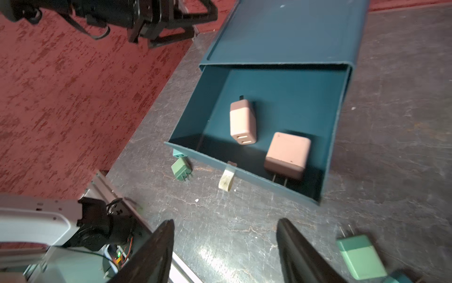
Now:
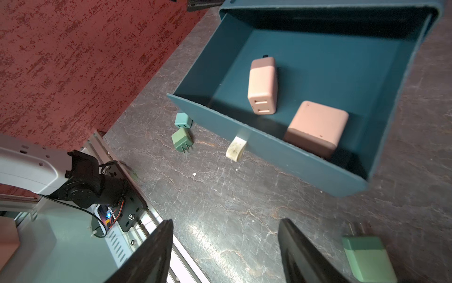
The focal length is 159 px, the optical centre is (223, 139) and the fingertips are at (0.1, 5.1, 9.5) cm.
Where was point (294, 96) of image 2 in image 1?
[270, 126]
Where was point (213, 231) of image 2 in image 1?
[220, 254]
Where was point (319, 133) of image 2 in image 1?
[289, 159]
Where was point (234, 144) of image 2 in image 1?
[224, 176]
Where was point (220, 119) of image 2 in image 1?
[209, 160]
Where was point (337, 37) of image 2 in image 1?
[297, 72]
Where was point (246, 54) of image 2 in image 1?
[226, 93]
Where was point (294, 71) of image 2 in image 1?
[267, 104]
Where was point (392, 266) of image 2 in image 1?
[380, 260]
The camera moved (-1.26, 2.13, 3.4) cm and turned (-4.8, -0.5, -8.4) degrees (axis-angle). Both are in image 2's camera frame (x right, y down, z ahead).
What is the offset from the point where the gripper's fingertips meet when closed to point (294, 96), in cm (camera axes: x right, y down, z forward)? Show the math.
Same point in image 1: (270, 126)
Lens distortion: small, but non-square pixels can throw off triangulation
Depth ~ 18.8 cm
Right of the camera ~ 8.4 cm
Down from the camera ~ -4.7 cm
From the fingertips = (right, down, depth) - fingertips = (8.4, -4.7, 18.8) - (0.1, 5.1, 9.5) = (8.3, -9.8, 9.3) cm
Would the fingertips close on that exact spot? no
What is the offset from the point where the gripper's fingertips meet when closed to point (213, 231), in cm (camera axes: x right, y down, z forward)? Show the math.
Same point in image 1: (220, 254)
Lens distortion: small
With the camera's turn undone = (220, 254) rotated by (4.8, 0.5, 8.4) degrees = (207, 233)
Disparity in x = 207 - 213 = -6 px, too small to triangulate
Depth ~ 30.4 cm
Right of the camera ~ -1.9 cm
Down from the camera ~ 16.5 cm
From the fingertips = (right, down, depth) - fingertips = (-1.9, 16.5, 30.4) - (0.1, 5.1, 9.5) = (-2.0, 11.4, 20.9) cm
Would the fingertips close on that exact spot? no
